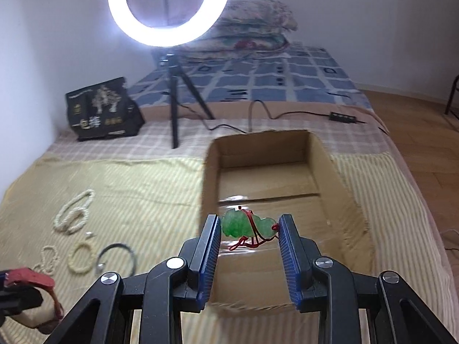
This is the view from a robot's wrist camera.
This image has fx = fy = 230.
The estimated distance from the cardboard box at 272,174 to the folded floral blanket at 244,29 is 92.8 centimetres.
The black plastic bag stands 13.0 centimetres high.
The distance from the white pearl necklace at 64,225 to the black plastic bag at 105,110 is 31.6 centimetres.
